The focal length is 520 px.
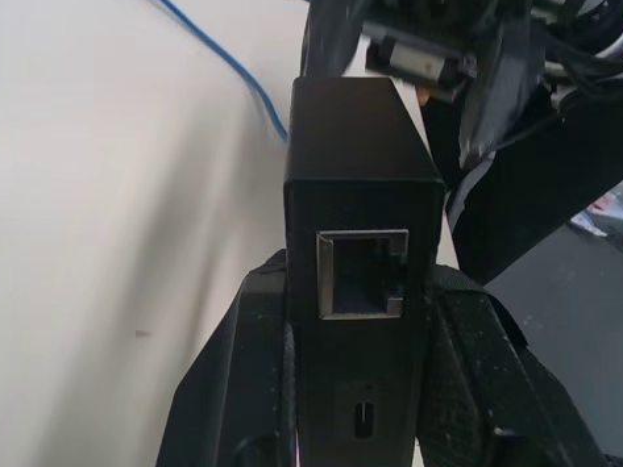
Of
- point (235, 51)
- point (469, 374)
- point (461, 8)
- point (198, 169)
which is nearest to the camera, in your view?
point (469, 374)

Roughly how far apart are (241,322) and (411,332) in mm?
24

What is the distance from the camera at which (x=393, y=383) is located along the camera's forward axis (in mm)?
79

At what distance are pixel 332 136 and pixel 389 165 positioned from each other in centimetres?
1.2

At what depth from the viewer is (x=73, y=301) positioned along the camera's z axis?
0.644 ft

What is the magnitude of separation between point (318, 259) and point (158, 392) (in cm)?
13.7

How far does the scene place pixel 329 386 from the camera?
3.10 inches

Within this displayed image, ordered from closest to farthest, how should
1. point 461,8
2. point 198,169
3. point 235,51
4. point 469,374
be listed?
point 469,374, point 461,8, point 198,169, point 235,51

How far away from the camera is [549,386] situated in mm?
63

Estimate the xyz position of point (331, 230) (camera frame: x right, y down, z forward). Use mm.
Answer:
(3, 0, 70)

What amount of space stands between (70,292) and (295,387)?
0.15 meters

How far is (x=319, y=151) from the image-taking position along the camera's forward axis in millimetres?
75

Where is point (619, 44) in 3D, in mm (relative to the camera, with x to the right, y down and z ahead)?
(167, -103, 280)

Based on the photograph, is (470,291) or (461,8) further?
(461,8)

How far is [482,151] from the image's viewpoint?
5.70 inches

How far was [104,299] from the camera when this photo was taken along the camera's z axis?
20.3 centimetres

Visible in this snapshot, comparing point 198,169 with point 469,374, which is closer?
point 469,374

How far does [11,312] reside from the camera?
0.599ft

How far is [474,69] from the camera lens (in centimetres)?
17.9

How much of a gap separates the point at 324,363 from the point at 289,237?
21 mm

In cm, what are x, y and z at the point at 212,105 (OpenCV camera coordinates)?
(-6.5, -8.4, 34.0)

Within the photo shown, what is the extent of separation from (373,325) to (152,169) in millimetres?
221
